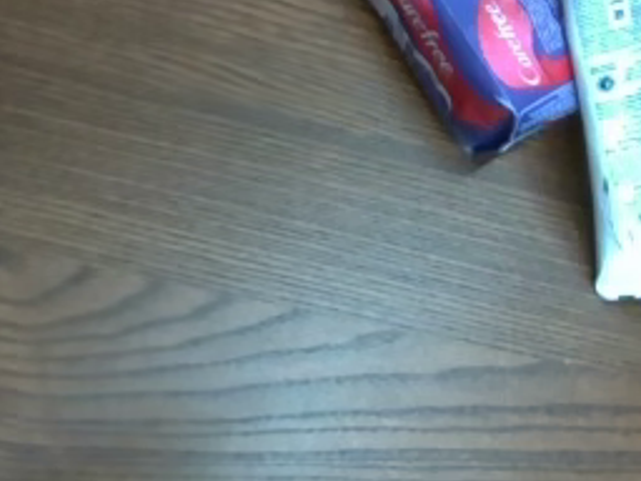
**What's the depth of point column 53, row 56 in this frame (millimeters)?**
382 mm

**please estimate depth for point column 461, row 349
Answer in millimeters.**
376 mm

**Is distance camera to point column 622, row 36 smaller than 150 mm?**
no

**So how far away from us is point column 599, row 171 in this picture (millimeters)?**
365 mm

